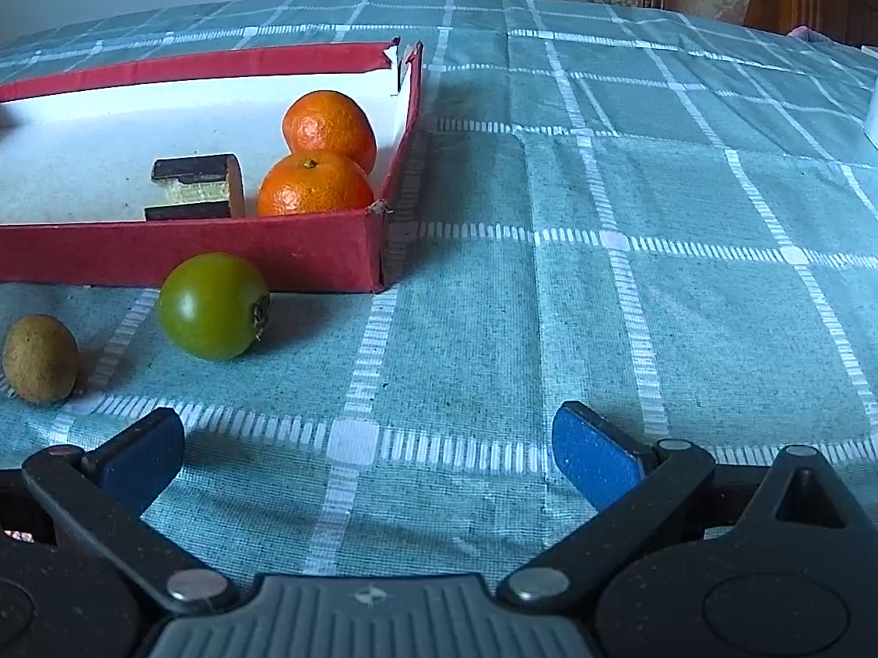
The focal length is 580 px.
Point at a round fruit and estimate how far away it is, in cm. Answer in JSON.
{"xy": [212, 301], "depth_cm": 16.8}
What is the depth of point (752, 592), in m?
0.047
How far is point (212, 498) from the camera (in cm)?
14.4
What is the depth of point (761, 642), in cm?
3.9
